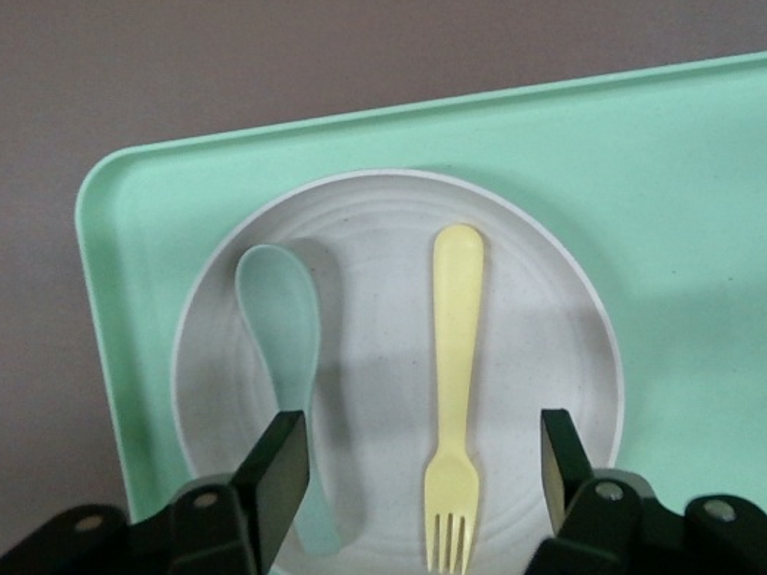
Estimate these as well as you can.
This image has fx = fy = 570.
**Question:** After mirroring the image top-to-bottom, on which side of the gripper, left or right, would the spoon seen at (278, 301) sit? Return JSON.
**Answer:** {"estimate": "left"}

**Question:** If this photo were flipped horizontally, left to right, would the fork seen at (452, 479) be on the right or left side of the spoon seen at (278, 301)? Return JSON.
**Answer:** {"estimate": "left"}

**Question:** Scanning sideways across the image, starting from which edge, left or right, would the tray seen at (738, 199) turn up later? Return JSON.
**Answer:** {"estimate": "left"}

